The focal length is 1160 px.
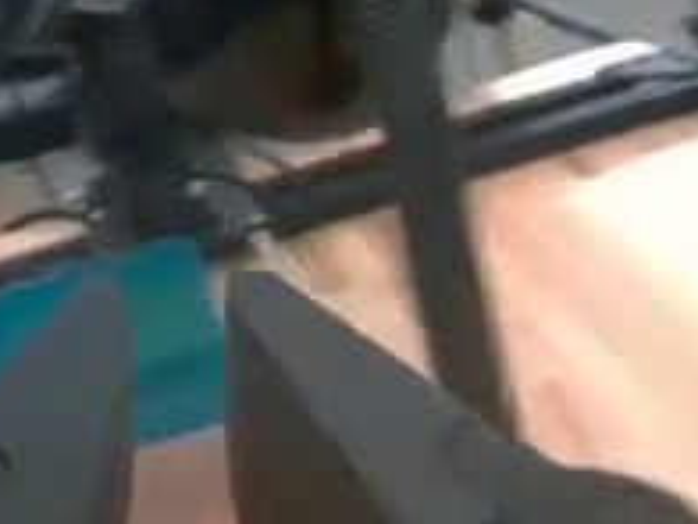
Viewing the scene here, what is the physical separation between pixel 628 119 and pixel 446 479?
0.79 metres

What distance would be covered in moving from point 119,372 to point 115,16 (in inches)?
20.97

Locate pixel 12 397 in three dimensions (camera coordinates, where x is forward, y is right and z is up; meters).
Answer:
(0.076, -0.022, -0.009)

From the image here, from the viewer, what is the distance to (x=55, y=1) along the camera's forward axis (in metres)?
0.54

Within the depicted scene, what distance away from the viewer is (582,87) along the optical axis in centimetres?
86.9

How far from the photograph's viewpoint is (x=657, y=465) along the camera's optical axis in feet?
1.69

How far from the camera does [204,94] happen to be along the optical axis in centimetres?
41.6

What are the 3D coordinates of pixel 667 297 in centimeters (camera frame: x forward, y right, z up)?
(62.9, 15.2, -1.5)

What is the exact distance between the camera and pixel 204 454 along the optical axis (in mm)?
538

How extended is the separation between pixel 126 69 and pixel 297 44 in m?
0.36

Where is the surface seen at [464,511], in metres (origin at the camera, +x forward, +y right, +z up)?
(0.068, 0.006, -0.013)

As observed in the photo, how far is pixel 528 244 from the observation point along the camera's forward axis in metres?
0.71

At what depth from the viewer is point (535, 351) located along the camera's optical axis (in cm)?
61.0

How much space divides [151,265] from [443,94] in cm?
35.7

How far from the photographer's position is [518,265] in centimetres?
69.4

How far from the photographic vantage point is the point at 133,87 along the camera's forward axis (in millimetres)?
729

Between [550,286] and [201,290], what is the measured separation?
18.5 cm
